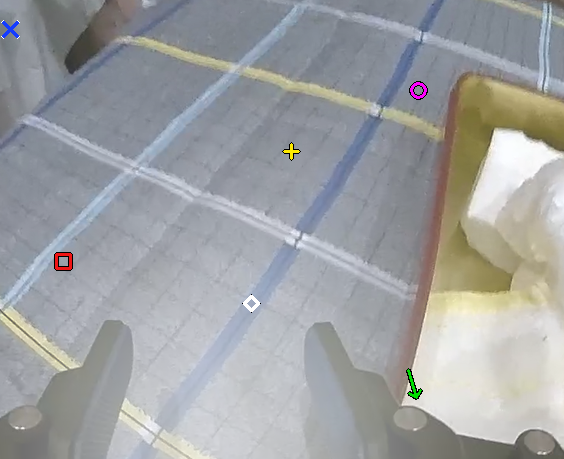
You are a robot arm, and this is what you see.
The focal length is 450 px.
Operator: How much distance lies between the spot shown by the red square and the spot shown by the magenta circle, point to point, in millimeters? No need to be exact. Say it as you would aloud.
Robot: Two hundred thirty-eight millimetres.
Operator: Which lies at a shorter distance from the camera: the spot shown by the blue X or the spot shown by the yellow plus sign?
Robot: The spot shown by the yellow plus sign.
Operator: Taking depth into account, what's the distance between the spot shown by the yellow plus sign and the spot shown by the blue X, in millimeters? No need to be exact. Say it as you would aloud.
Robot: Five hundred seventy-nine millimetres.
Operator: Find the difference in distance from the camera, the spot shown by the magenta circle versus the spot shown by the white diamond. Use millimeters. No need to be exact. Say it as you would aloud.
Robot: Eighty-five millimetres.
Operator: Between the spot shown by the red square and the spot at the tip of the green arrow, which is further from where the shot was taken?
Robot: The spot shown by the red square.
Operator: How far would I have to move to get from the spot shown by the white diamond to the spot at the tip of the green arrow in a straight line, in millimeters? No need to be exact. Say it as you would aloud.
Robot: Eighty-one millimetres.
